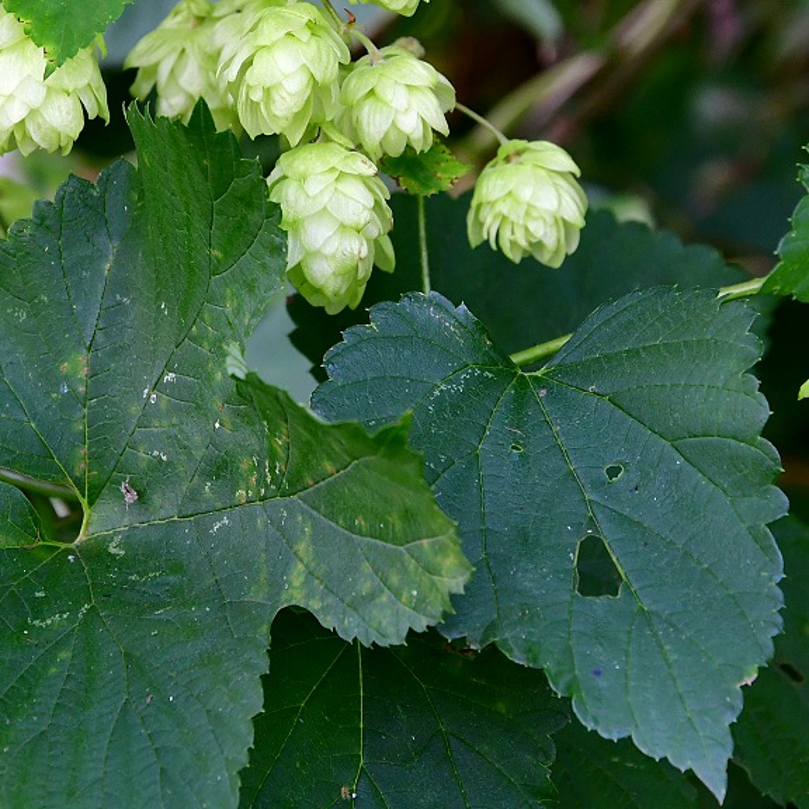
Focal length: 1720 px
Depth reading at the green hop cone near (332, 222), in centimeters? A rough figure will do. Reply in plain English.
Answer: 36 centimeters or so.
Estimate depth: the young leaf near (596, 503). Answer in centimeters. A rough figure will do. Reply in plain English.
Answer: Somewhere near 36 centimeters.
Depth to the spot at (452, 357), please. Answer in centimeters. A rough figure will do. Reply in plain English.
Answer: Its depth is about 38 centimeters.
